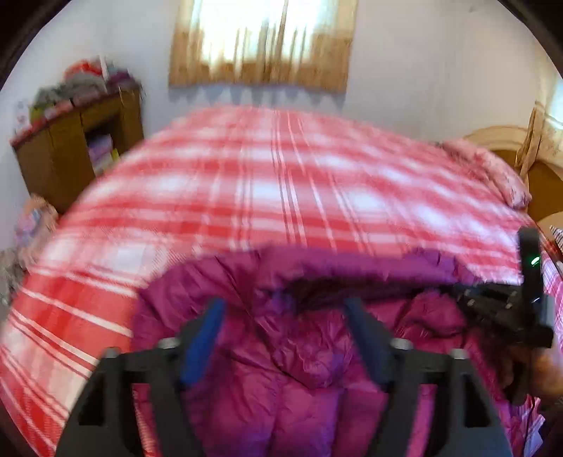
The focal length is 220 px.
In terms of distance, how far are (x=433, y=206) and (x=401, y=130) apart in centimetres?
176.4

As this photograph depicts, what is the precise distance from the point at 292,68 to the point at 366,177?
147.3 cm

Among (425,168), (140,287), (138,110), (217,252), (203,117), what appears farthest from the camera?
(138,110)

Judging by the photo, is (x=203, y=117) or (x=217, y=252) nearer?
(x=217, y=252)

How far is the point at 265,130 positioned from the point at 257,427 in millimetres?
653

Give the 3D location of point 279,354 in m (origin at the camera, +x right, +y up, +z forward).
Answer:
(-0.002, -0.076, 0.134)

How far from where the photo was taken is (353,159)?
48.1 cm

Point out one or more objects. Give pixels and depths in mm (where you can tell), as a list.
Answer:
- wooden headboard (499, 140)
- jacket (310, 368): 130 mm

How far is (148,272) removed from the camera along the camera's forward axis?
0.19 m

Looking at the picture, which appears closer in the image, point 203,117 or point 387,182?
point 387,182

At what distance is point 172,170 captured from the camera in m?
0.35

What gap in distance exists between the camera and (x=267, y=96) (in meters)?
1.47

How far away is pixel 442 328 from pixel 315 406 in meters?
0.14

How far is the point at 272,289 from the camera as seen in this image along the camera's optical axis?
159 mm

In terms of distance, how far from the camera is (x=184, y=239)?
23.2cm

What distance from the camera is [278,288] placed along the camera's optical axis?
160 millimetres

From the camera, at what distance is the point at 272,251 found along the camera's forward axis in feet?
0.60

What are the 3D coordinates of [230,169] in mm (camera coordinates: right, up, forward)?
(-95, 131, 367)
